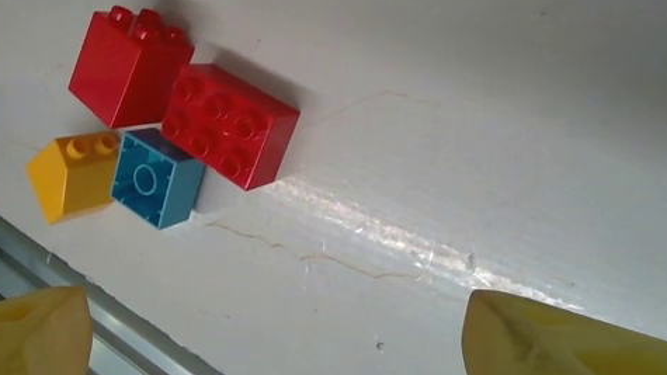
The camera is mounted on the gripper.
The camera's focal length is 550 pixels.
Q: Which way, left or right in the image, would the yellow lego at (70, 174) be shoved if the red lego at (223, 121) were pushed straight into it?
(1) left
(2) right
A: 1
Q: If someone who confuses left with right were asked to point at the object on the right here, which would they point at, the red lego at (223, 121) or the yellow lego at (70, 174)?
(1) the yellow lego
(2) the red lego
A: 1
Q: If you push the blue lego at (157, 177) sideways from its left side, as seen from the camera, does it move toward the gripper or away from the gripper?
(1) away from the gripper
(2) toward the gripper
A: 2
